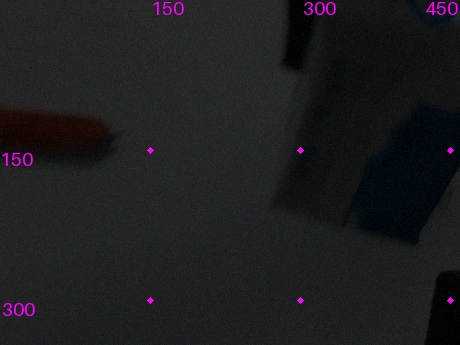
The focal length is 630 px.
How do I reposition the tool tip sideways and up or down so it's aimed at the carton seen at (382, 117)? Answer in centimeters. right 5 and up 3
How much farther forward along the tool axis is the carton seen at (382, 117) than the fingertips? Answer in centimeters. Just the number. 5
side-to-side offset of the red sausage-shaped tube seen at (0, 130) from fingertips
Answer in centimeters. left 11
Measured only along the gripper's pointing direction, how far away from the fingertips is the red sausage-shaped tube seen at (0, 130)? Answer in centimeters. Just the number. 32
